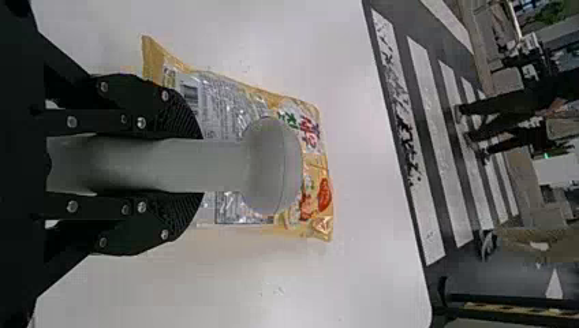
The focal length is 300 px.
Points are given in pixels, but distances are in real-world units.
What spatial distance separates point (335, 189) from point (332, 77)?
0.696ft

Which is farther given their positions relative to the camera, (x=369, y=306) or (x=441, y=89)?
(x=441, y=89)

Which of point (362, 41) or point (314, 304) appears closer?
point (314, 304)

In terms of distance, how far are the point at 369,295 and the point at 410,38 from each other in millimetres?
3413

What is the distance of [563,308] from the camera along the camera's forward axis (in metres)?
1.919

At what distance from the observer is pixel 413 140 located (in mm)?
2642

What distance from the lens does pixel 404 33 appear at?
317.9cm

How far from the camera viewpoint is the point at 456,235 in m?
2.857

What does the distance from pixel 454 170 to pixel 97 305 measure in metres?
3.568

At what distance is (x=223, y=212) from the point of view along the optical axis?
0.259m

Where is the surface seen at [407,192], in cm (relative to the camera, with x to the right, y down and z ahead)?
(89.3, 23.1, 233.3)

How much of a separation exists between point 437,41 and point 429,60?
712 mm

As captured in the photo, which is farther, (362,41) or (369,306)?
(362,41)

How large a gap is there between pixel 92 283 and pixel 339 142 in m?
0.386

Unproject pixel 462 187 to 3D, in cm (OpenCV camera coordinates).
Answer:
(187.9, 28.2, 329.9)

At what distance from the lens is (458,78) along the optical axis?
4350 mm

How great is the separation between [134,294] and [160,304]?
0.96 inches

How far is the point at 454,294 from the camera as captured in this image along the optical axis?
2.358 meters

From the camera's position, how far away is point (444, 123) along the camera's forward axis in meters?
3.401

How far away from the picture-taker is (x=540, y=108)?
3370 millimetres

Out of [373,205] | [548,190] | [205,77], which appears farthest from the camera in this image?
[548,190]

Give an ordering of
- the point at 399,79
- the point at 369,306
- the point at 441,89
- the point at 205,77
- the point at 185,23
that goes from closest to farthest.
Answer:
the point at 205,77, the point at 185,23, the point at 369,306, the point at 399,79, the point at 441,89

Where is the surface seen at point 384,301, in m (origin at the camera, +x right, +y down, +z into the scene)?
(0.149, 0.230, 0.489)
